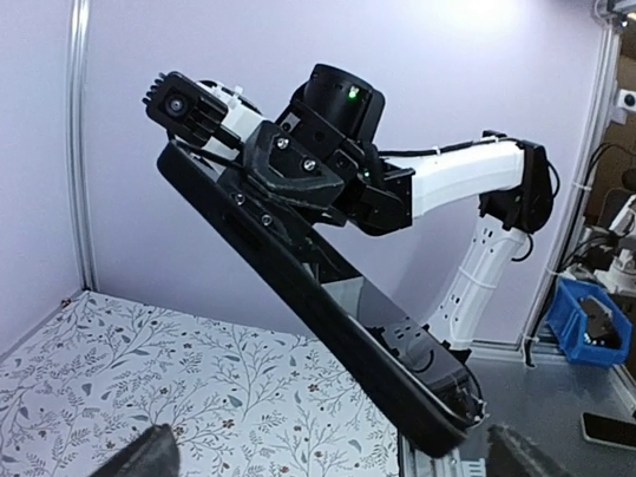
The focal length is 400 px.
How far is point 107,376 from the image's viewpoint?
0.59 meters

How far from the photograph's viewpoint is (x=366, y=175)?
341 millimetres

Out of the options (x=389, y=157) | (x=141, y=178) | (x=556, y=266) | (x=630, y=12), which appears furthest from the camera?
(x=141, y=178)

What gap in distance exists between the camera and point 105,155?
2.510 feet

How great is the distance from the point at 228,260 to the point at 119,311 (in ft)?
0.87

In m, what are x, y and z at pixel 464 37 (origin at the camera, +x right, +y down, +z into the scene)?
(0.249, -0.348, 0.604)

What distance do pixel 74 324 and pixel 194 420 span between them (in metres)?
0.36

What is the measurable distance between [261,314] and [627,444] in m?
0.78

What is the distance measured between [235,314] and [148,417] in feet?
1.13

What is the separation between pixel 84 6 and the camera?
648mm

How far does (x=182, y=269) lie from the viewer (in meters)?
0.83

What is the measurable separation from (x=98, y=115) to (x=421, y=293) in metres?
0.77

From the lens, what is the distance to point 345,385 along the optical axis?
26.01 inches

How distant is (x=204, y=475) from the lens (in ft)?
1.50

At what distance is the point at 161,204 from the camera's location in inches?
30.93

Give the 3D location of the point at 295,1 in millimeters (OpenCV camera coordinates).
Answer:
(-42, -413, 620)

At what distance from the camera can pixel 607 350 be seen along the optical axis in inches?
27.55

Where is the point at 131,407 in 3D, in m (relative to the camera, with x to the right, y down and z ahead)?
(-0.292, 0.261, 0.542)

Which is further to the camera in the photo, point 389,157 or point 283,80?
point 283,80

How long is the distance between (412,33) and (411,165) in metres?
0.37

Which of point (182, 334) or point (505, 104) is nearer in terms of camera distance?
point (505, 104)

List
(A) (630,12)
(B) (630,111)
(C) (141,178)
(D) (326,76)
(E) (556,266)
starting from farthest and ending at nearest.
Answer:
(C) (141,178)
(E) (556,266)
(B) (630,111)
(A) (630,12)
(D) (326,76)

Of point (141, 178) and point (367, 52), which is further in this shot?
point (141, 178)
